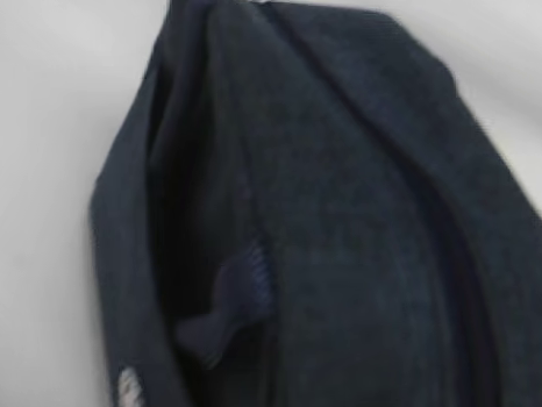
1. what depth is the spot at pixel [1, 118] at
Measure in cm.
37.6 centimeters
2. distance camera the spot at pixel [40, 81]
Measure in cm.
39.1 centimeters
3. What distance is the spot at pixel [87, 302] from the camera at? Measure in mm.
335 millimeters
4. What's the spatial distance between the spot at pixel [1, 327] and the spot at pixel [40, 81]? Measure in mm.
163 millimeters
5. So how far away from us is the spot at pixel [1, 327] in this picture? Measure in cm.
32.7 centimeters
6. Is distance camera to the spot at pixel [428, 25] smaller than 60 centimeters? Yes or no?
Yes
